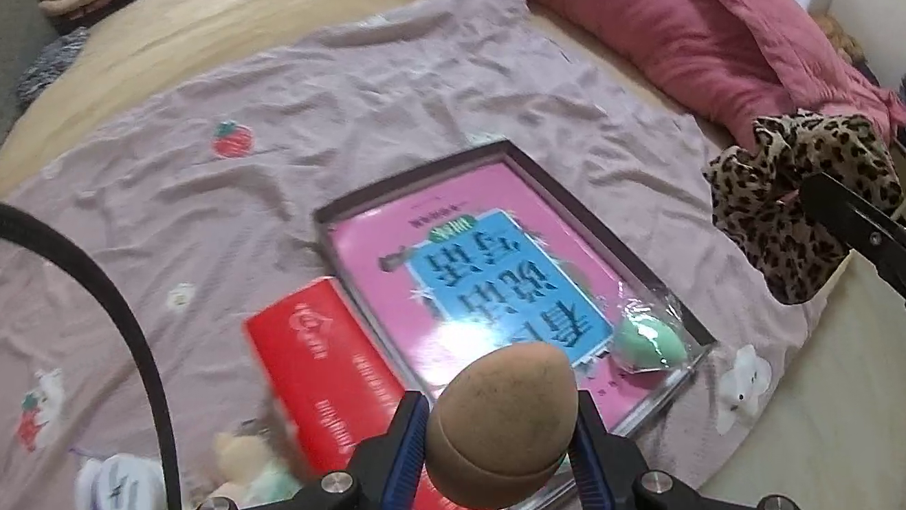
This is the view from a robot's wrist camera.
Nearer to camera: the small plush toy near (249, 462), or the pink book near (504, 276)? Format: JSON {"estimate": "small plush toy"}
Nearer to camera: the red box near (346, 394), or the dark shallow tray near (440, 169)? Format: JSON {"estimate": "red box"}
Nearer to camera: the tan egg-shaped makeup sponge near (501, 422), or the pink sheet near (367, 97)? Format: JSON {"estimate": "tan egg-shaped makeup sponge"}
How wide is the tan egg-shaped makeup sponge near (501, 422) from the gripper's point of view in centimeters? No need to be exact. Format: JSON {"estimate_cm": 4}
